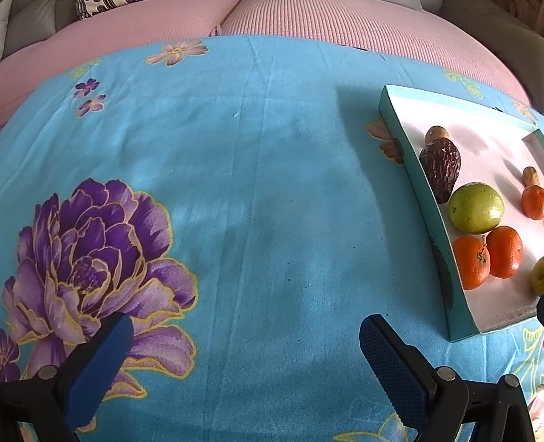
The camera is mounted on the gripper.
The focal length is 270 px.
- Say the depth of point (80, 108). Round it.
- 25 centimetres
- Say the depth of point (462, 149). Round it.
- 23 centimetres
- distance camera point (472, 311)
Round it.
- 15 centimetres
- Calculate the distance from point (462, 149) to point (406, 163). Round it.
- 10 centimetres
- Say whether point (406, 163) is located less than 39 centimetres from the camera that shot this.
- yes
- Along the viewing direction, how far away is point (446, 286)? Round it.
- 15 centimetres
